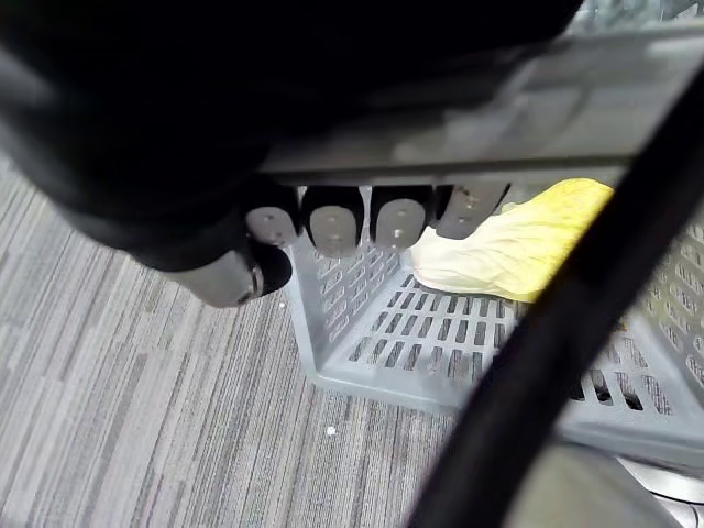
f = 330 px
<question>What's the distance from my viewpoint to the spot at pixel x=248, y=226? Answer in a sentence.</question>
<answer>The distance between the lens and the spot at pixel x=248, y=226 is 8.4 cm.</answer>
<question>Tell me which of the basket at x=374, y=341 and the spot at pixel x=36, y=356 is more distant from the lens. Answer in a sentence.</question>
<answer>Measured from the camera, the farther of the basket at x=374, y=341 and the spot at pixel x=36, y=356 is the spot at pixel x=36, y=356.</answer>
<question>Which is closer to where the photo was taken from, the spot at pixel x=366, y=492 or the spot at pixel x=267, y=173? Answer in a sentence.</question>
<answer>Between the spot at pixel x=366, y=492 and the spot at pixel x=267, y=173, the one more in the foreground is the spot at pixel x=267, y=173.</answer>
<question>Depth of the spot at pixel x=163, y=257 from the viewer? Answer in a sentence.</question>
<answer>The camera sees the spot at pixel x=163, y=257 at a depth of 7.2 cm.</answer>
<question>Distance of the spot at pixel x=405, y=151 from camera < 10 cm? Reply YES or NO.</question>
<answer>YES</answer>
